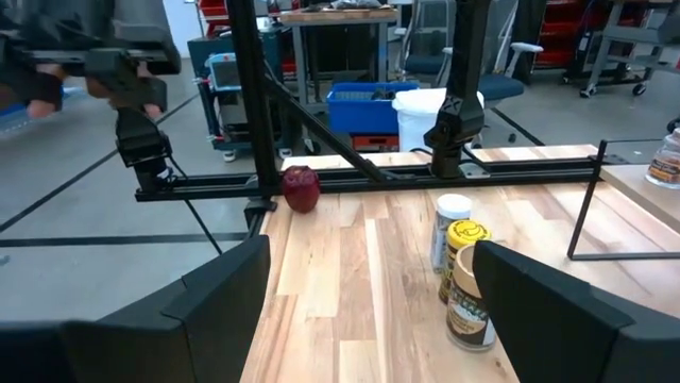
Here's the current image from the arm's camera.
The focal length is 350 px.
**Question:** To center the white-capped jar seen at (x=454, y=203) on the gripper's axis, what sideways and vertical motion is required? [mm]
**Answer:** right: 137 millimeters, down: 116 millimeters

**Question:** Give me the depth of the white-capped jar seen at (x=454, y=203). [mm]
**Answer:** 456 millimeters

